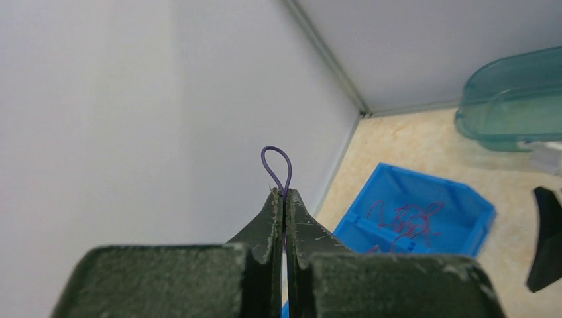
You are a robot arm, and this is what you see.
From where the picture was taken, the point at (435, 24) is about 69.9 centimeters away.
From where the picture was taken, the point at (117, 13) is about 54.1 centimeters away.
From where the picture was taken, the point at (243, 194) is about 73.7 centimeters away.
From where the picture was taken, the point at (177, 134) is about 62.3 centimeters away.
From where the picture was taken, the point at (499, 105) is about 70.6 centimeters away.
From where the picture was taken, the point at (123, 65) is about 55.0 centimeters away.
